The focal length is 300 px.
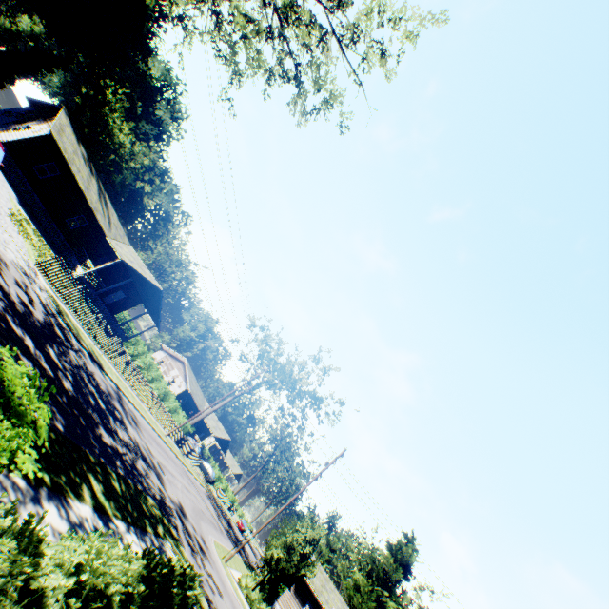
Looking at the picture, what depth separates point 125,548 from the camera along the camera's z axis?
5656 mm

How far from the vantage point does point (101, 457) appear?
33.2ft

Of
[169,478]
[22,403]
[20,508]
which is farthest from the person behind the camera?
[169,478]

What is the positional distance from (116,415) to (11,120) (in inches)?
1192

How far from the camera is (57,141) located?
2469 cm

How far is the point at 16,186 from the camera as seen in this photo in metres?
25.7

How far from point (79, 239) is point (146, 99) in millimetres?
59095

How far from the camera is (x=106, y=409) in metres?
14.0

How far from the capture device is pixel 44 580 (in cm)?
378

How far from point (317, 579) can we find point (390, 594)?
15062 mm

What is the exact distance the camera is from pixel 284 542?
22203 millimetres

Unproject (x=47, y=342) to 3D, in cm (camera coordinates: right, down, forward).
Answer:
(-952, 139, 1126)

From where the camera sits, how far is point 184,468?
29828mm

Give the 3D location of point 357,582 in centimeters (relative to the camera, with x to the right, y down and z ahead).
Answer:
(702, 3702, 4050)

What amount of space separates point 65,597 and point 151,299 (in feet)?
110

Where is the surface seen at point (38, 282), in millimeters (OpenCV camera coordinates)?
(-13033, -1096, 14922)

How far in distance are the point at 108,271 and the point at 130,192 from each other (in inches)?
1606

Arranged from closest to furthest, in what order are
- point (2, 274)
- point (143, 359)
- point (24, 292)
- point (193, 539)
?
point (2, 274), point (24, 292), point (193, 539), point (143, 359)

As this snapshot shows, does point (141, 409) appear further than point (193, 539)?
Yes

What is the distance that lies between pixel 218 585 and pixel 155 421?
15845mm

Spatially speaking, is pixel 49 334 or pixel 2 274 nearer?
pixel 2 274

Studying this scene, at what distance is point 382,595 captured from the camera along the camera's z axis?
40.0 metres

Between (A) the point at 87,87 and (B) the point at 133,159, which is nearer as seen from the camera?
(B) the point at 133,159
